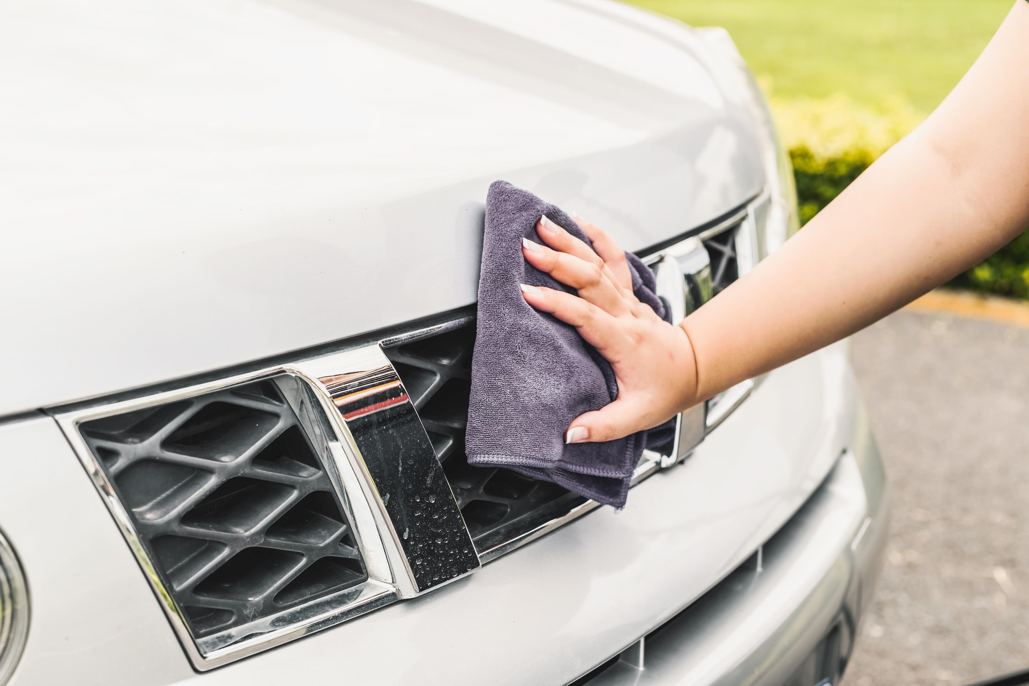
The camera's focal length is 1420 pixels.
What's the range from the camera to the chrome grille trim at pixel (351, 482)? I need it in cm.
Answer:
Around 119 centimeters.
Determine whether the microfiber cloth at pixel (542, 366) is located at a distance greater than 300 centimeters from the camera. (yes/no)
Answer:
No.
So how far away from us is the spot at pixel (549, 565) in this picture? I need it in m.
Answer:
Around 1.31 meters.
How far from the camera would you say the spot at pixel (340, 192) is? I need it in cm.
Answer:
Around 119 centimeters.
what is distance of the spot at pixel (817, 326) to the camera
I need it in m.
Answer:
Around 1.32 meters.
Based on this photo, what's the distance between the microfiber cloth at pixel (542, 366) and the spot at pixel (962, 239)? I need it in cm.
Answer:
Around 40 centimeters.
